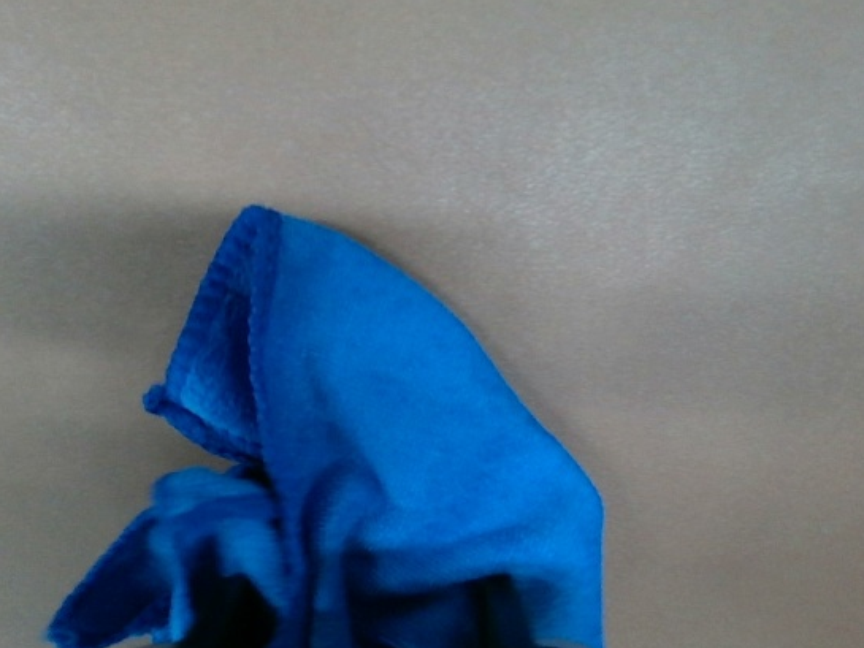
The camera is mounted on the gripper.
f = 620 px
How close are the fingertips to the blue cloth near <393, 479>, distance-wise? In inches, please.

1.9

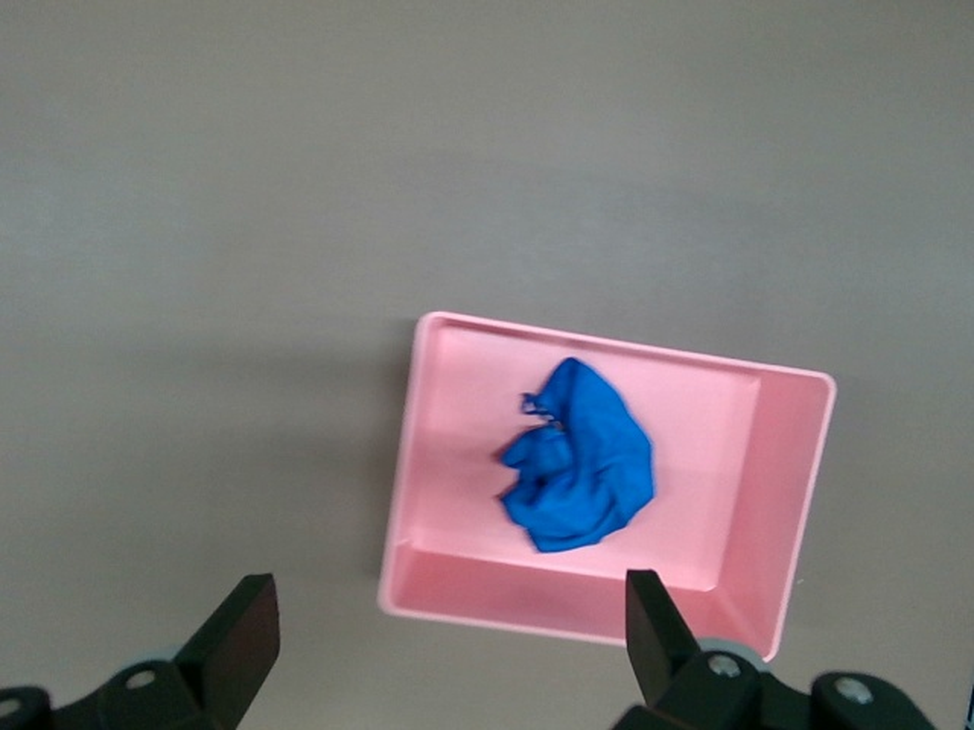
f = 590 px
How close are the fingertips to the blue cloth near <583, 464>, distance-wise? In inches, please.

14.6

